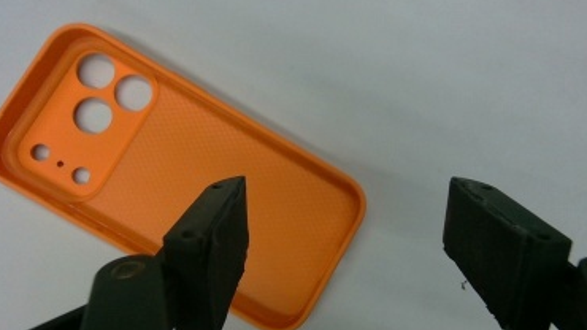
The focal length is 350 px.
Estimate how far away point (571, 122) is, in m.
0.168
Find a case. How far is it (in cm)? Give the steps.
Location: (195, 180)
Edges: (17, 86), (331, 271)
Size in pixels = √((331 − 17)² + (271 − 86)²) = 364 px
True size ≈ 15.6 cm
Depth = focal length × true size / size in pixels = 350 × 15.6 / 364 = 15.0 cm
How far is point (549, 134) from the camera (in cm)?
16.7
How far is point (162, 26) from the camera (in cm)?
16.2
